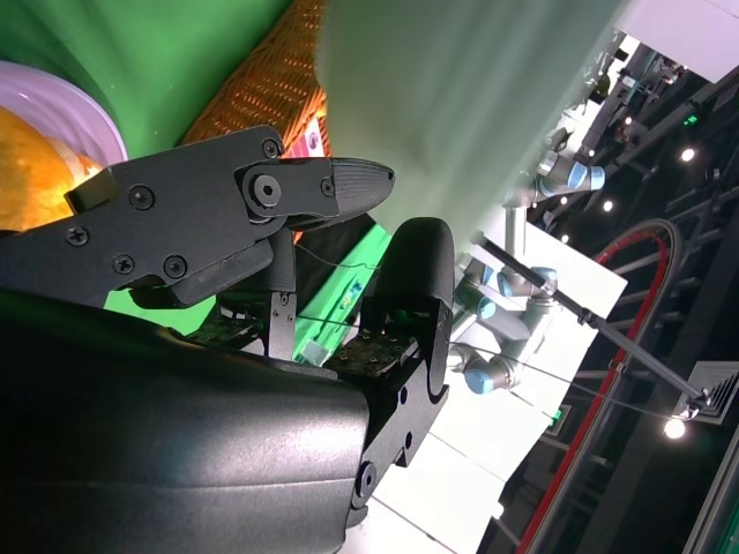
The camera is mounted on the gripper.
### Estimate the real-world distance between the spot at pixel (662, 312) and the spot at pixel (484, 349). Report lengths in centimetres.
333.6 centimetres

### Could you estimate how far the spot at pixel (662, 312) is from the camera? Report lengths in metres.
4.313 metres

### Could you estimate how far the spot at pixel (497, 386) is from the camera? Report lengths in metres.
1.814 metres

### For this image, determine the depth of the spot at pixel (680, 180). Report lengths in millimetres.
4907 millimetres

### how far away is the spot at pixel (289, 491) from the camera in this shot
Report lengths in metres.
0.083 metres

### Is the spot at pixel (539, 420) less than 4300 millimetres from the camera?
Yes

